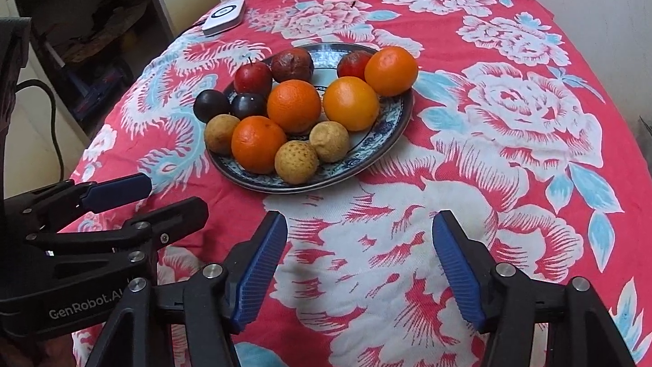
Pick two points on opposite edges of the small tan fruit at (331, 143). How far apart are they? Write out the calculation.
Actual size ≈ 2.4 cm
Edges: (319, 123), (342, 159)
Apparent size = √((342 − 319)² + (159 − 123)²) = 43 px
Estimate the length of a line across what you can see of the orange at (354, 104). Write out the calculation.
Actual size ≈ 3.5 cm
Edges: (326, 88), (376, 117)
Apparent size = √((376 − 326)² + (117 − 88)²) = 58 px
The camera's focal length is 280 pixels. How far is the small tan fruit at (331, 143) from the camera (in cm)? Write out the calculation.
Distance from the camera = focal length × actual size / apparent size = 280 × 2.4 / 43 = 15.6 cm
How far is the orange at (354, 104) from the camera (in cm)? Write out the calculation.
Distance from the camera = focal length × actual size / apparent size = 280 × 3.5 / 58 = 16.9 cm
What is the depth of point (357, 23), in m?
0.29
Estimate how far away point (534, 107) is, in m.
0.18
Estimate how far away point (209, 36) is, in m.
0.33
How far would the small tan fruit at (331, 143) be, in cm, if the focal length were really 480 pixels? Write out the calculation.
Distance from the camera = focal length × actual size / apparent size = 480 × 2.4 / 43 = 26.8 cm
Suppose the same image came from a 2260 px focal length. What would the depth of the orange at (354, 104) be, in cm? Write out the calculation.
Distance from the camera = focal length × actual size / apparent size = 2260 × 3.5 / 58 = 136.4 cm
